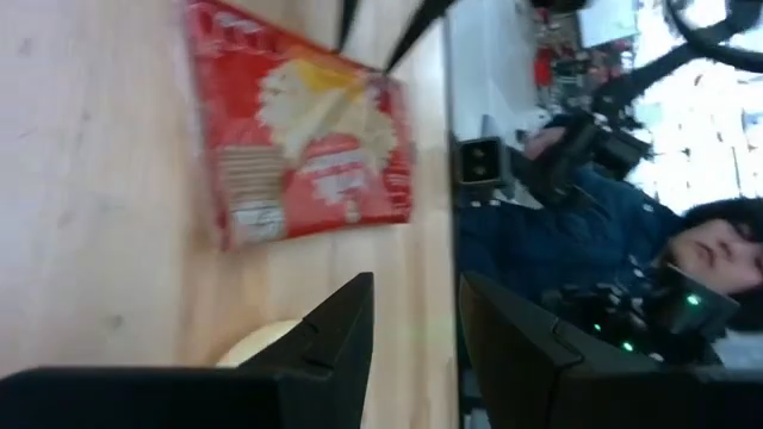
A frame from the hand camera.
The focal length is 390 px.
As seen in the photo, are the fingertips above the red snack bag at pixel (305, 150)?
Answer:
no
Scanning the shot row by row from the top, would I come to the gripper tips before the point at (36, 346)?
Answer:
yes
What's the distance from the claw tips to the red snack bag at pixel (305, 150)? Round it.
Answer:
approx. 4 in
